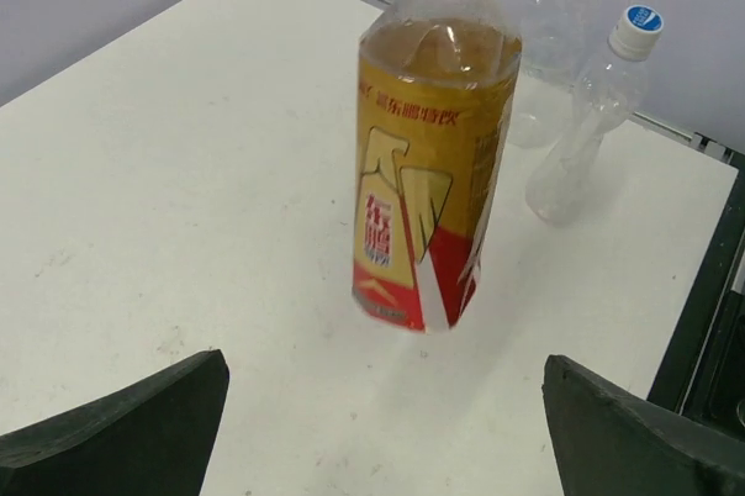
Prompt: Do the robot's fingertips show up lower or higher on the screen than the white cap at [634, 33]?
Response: In the image, the robot's fingertips appear lower than the white cap at [634, 33].

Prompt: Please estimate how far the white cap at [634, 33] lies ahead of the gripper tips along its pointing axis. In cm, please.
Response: The forward distance from the fingertips along the gripper's pointing direction to the white cap at [634, 33] is 29.9 centimetres.

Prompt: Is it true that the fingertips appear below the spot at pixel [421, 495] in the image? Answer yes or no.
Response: No.

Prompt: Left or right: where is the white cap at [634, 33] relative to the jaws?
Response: Relative to my fingers, the white cap at [634, 33] is on my right.

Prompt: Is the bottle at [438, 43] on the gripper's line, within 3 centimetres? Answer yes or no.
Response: no

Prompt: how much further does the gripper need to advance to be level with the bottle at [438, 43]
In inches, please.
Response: The forward distance from the fingertips along the gripper's pointing direction to the bottle at [438, 43] is 4.0 inches.

